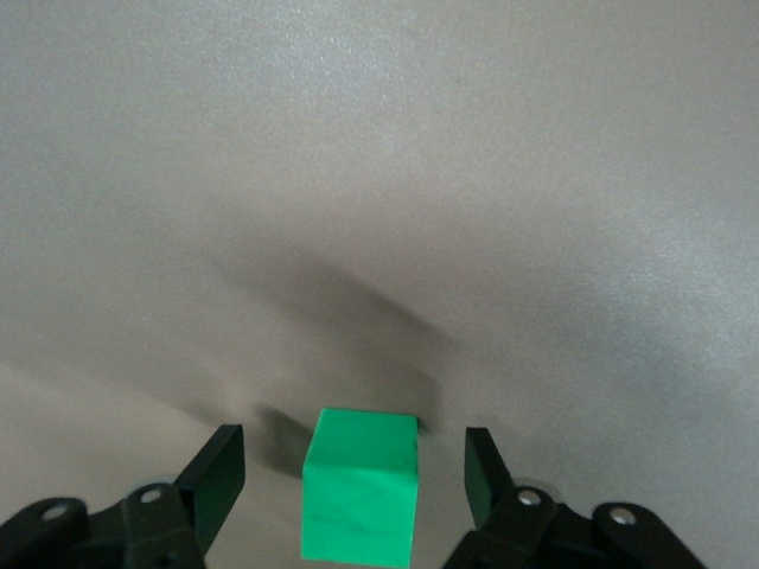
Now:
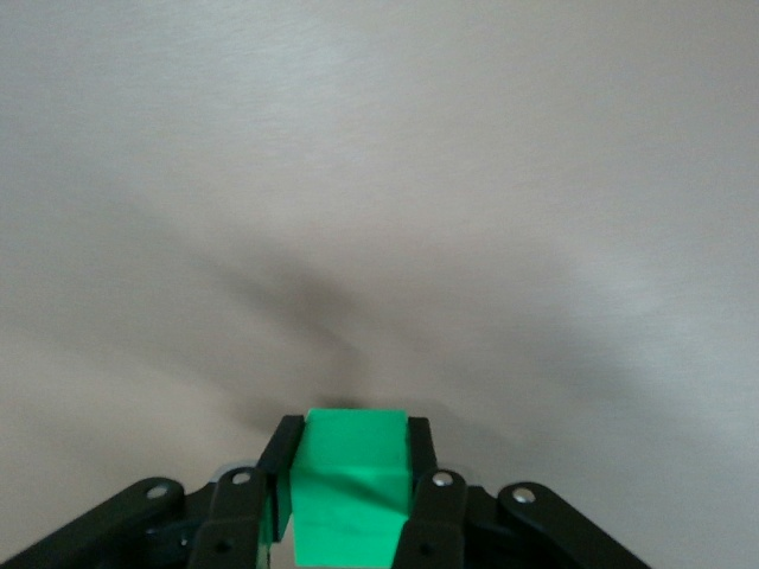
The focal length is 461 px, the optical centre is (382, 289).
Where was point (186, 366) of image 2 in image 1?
[277, 332]
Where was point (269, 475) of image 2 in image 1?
on the gripper
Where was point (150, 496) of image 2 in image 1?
on the gripper
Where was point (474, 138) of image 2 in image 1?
[648, 27]
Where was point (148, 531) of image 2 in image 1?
on the gripper
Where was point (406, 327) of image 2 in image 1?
[549, 279]
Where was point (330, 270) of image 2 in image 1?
[455, 209]
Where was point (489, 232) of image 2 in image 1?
[661, 154]
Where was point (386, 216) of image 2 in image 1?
[528, 137]
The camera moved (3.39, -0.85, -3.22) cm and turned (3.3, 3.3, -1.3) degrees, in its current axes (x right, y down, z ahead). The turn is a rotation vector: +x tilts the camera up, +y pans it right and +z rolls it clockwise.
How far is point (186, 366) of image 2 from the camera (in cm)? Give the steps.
In image 1: (277, 332)
Lens distortion: small
Corrected for the turn = (277, 332) rotated by (-3.3, -3.3, 1.3) degrees = (247, 357)
Shift in x = 247 - 186 = 61 px
Pixels from centre = 247 - 382 = -135 px
Depth = (focal length * move right - pixels from centre * move ahead) / shift = (461 * 3.39 - (-135) * (-3.22)) / 61 = (1562.79 - 434.7) / 61 = 1128.09 / 61 = 18.5 cm
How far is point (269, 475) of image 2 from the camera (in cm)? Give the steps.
In image 1: it moves with the camera, so can't triangulate
Estimated depth ≈ 12.3 cm
